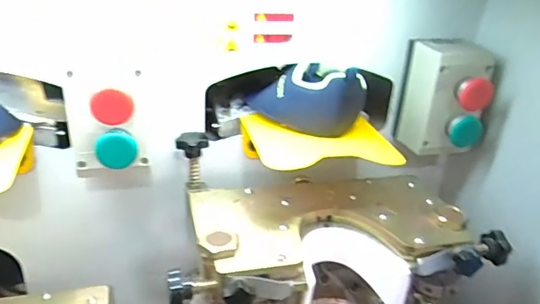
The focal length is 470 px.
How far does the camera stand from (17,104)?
0.505 meters

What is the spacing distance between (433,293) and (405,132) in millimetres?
199

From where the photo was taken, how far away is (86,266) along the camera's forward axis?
594mm

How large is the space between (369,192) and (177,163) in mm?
234

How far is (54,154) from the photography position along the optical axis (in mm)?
523

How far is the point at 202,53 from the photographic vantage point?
0.520 metres

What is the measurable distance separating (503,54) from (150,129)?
0.455 meters

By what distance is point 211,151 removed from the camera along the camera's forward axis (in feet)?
1.893

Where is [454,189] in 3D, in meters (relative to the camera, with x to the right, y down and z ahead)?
(0.263, 0.054, 0.668)

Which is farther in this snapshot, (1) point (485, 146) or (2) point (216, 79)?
(1) point (485, 146)

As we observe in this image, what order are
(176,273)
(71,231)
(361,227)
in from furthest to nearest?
(71,231), (361,227), (176,273)

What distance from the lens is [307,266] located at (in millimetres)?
447

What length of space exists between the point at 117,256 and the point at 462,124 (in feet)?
1.497

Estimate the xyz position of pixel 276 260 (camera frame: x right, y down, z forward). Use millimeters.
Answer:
(6, 100, 430)

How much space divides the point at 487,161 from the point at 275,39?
1.037 feet

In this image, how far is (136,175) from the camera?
0.557m

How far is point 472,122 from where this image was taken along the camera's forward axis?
0.540 metres

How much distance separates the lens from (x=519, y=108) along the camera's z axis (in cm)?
55.9

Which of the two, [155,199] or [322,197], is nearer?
[322,197]

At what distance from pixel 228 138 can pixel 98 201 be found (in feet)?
0.562

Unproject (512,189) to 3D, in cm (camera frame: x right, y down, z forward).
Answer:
(29.1, 4.5, 56.2)

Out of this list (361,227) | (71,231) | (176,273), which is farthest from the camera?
(71,231)
